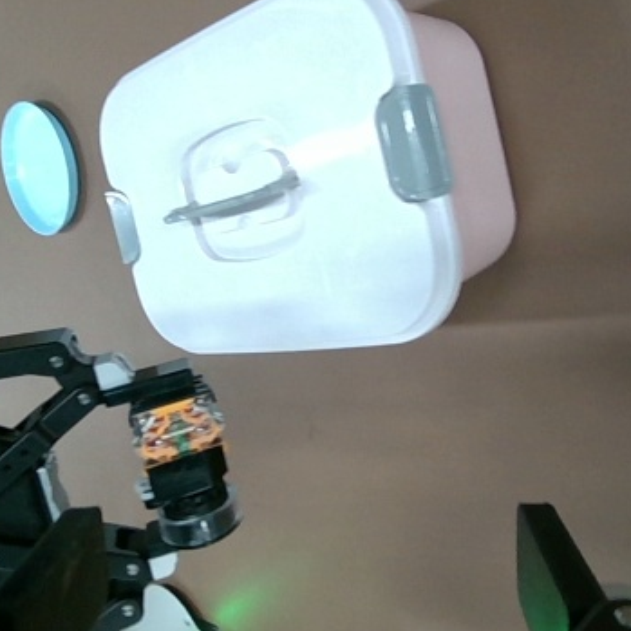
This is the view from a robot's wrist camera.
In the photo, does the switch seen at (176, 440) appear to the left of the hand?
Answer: yes
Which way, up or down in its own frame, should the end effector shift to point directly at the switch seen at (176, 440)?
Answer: down
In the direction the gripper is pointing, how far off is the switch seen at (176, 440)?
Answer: about 4.9 inches
